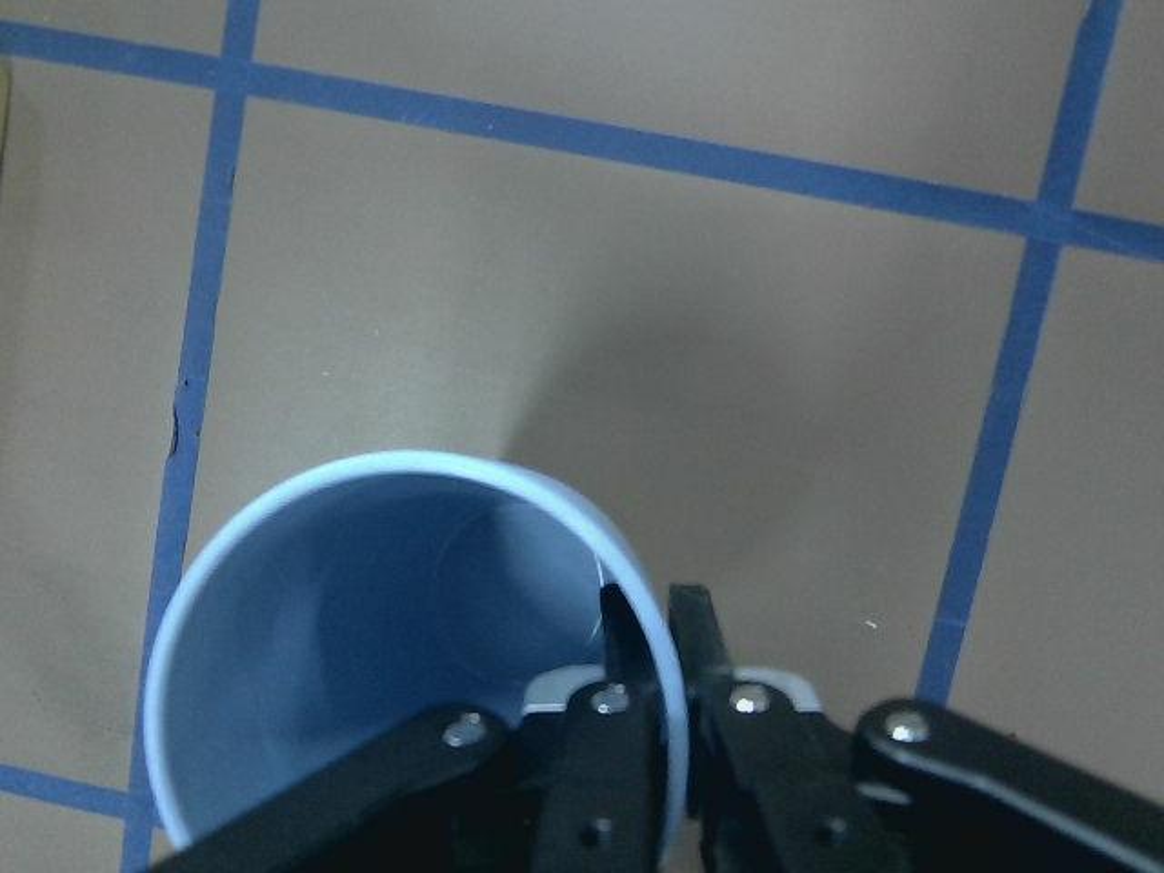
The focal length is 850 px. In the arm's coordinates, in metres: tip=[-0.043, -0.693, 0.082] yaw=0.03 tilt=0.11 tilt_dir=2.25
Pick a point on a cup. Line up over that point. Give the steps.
Cup: at (390, 586)
Going straight down, the gripper lands at: (658, 640)
Gap right in the image ≈ -0.069 m
Gap up in the image ≈ -0.006 m, ignoring height (the point only appears above the landing spot because of the viewpoint)
Image right, in the arm's axes = (cos(yaw), sin(yaw)) = (cos(0.03), sin(0.03)) = (1.000, 0.030)
Image up, in the arm's axes = (-sin(yaw), cos(yaw)) = (-0.030, 1.000)
Move = gap right * image right + gap up * image up = -0.069 * (1.000, 0.030) + (-0.006) * (-0.030, 1.000) = (-0.069, -0.008) m
New position = tip + move = (-0.043, -0.693) + (-0.069, -0.008) = (-0.112, -0.701) m
Distance to move = sqrt((-0.069)^2 + (-0.008)^2) = 0.069 m
Lined up already (within 0.02 m)? 0.069 >= 0.02, so no
